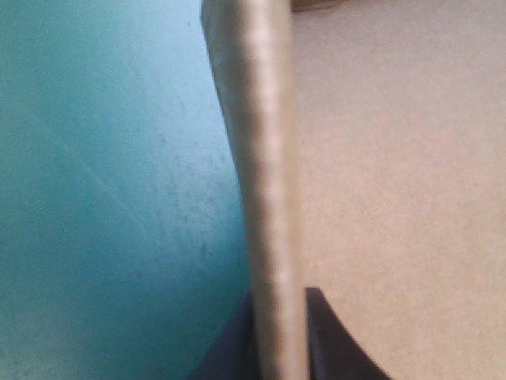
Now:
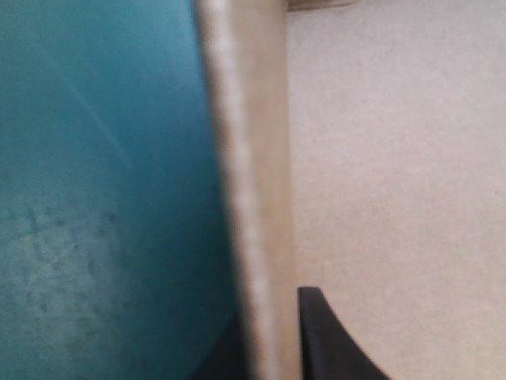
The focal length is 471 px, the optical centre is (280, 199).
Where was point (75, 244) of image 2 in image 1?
[114, 291]
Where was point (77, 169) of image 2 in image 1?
[115, 242]
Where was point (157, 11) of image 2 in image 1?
[161, 148]
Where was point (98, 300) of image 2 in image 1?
[130, 327]
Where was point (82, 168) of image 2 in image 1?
[118, 241]
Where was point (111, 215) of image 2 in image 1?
[137, 269]
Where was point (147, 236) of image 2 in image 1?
[160, 280]
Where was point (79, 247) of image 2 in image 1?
[117, 292]
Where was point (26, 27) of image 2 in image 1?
[85, 163]
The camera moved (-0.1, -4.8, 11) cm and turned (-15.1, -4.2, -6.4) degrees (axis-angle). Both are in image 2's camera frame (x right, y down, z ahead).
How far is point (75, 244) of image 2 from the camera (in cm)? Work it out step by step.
Match in image 1: (114, 291)
Lens distortion: small
With the camera's turn undone = (114, 291) rotated by (15.1, 4.2, 6.4) degrees = (152, 149)
Disparity in y = 149 - 244 = -95 px
Pixels from centre = 149 - 199 = -50 px
Depth = (focal length * move down - pixels from centre * move ahead) / disparity = (471 * (-4.8) - (-50) * 11) / (-95) = (-2260.8 - (-550)) / (-95) = -1710.8 / (-95) = 18.0 cm
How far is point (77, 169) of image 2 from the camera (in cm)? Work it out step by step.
Match in image 1: (115, 242)
Lens distortion: small
With the camera's turn undone = (115, 242) rotated by (15.1, 4.2, 6.4) degrees = (154, 101)
Disparity in x = 154 - 77 = 77 px
Pixels from centre = 154 - 280 = -126 px
Depth = (focal length * move right - pixels from centre * move ahead) / disparity = (471 * (-0.1) - (-126) * 11) / 77 = (-47.1 - (-1386)) / 77 = 1338.9 / 77 = 17.4 cm
